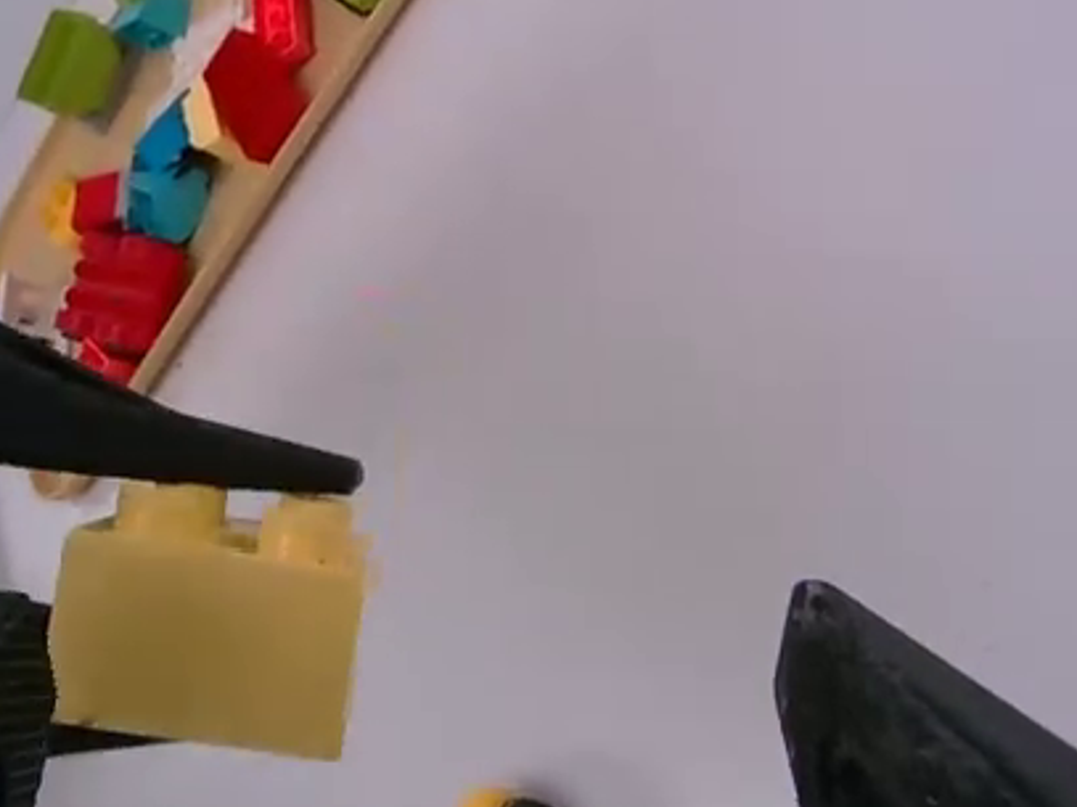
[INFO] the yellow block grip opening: 33 mm
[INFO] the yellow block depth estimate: 112 mm
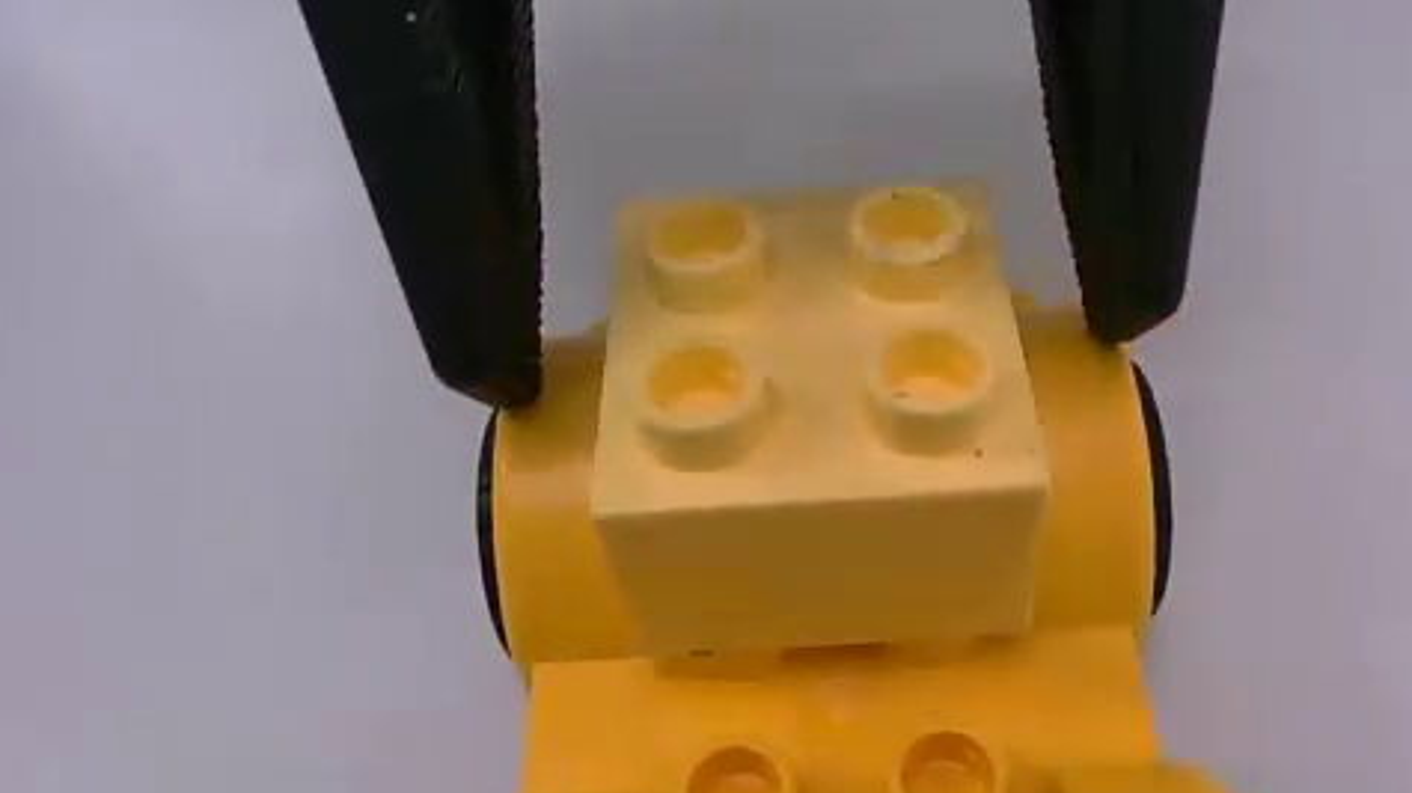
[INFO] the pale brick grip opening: 32 mm
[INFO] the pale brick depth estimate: 86 mm
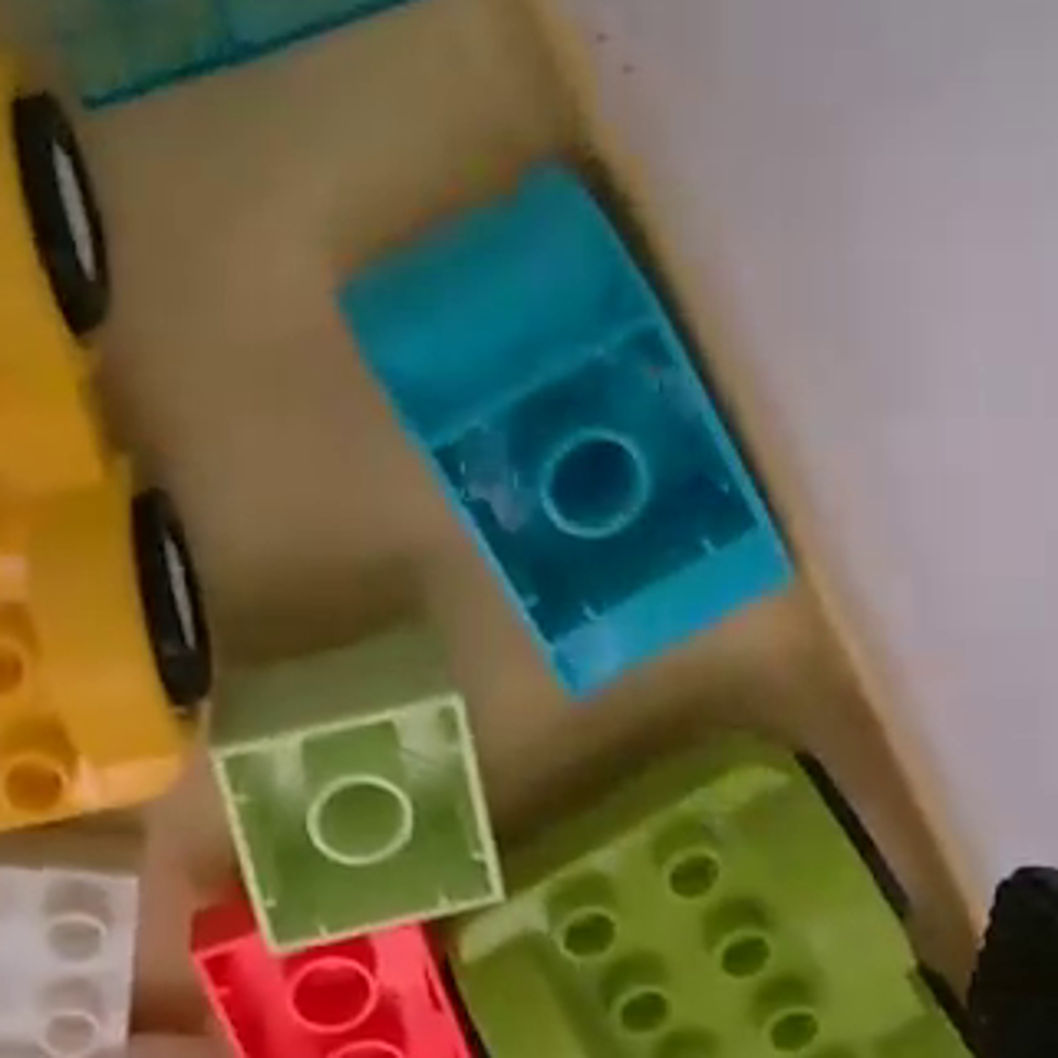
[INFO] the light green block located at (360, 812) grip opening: 32 mm
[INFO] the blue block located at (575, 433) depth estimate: 153 mm
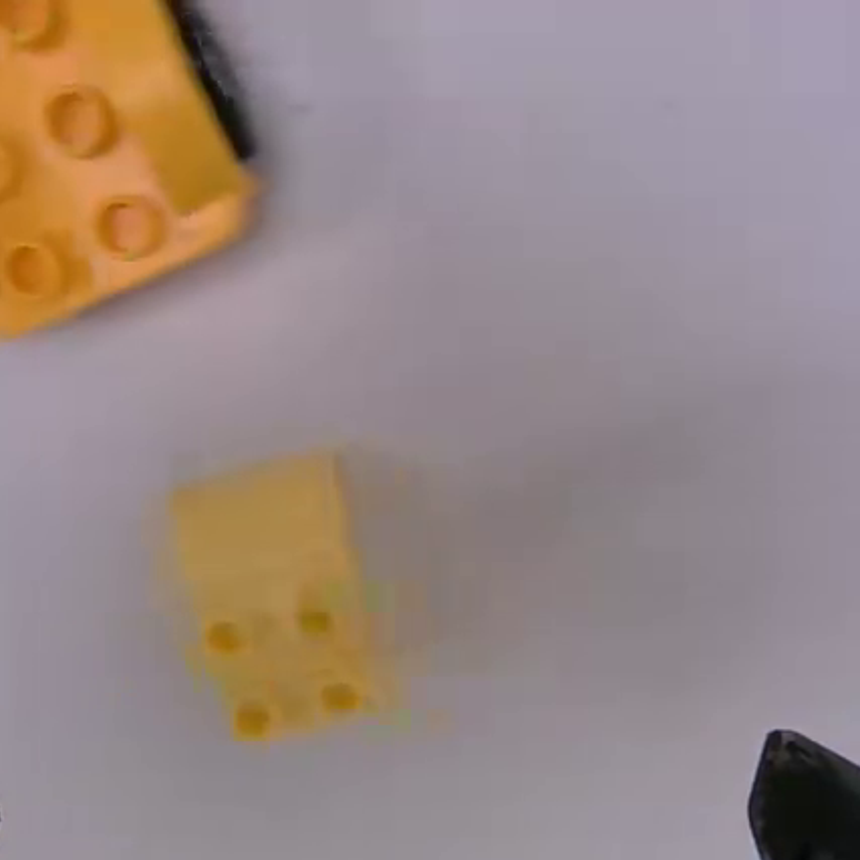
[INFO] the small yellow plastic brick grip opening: 31 mm
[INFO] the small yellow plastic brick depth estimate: 138 mm
